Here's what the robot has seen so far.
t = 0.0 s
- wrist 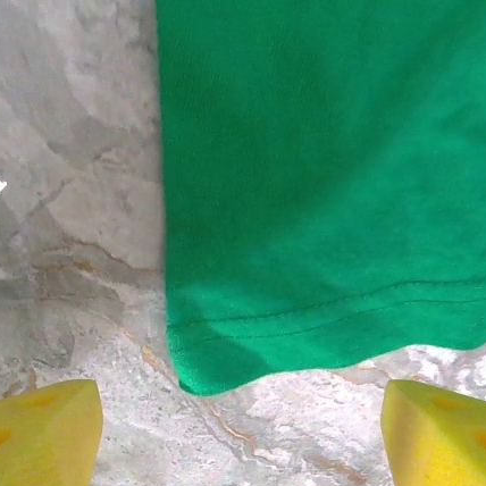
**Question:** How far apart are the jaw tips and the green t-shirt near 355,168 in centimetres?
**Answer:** 6.2 centimeters.

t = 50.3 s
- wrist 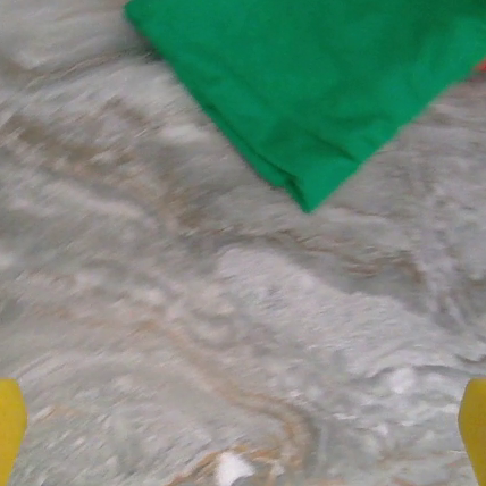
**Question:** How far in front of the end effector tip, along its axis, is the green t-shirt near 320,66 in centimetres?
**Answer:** 28.1 centimeters.

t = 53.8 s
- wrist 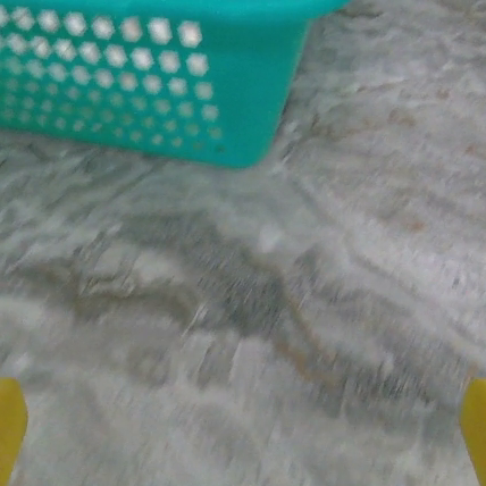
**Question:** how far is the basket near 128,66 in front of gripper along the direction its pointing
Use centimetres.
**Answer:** 10.7 centimeters.

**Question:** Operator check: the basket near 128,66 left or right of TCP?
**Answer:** Left.

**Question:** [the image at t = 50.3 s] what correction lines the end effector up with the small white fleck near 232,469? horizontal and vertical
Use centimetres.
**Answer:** Left by 0.4 centimeters, down by 14.7 centimeters.

